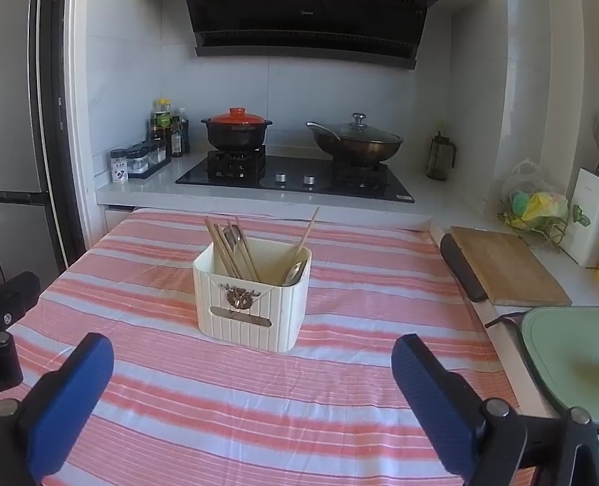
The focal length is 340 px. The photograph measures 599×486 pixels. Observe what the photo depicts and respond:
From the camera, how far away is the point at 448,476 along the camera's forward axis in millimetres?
316

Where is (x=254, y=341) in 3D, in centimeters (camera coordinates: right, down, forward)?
(-6.5, 15.0, 49.8)

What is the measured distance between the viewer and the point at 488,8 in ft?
2.651

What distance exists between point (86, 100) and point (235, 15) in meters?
0.627

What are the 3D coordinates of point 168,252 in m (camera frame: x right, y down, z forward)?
(-0.296, 0.023, 0.732)

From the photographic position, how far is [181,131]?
130.9cm

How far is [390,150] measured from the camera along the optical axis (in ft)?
3.512

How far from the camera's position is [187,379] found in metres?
0.432

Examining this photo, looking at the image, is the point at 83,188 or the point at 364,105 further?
the point at 364,105

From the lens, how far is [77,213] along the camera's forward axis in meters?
0.889

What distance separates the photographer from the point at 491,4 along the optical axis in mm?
783

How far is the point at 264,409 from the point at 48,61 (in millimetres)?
1018

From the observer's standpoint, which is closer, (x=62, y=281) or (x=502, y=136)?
(x=62, y=281)

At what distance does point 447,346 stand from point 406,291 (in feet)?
0.557

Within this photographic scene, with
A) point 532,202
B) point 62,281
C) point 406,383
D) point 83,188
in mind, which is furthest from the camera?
point 83,188

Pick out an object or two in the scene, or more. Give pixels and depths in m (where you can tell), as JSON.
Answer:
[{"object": "green mat", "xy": [573, 360]}, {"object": "stove", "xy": [295, 178], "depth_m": 1.111}, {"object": "wooden cutting board", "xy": [505, 267], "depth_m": 0.636}]

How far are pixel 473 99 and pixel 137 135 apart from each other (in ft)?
4.176

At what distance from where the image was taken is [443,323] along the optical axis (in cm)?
58.8
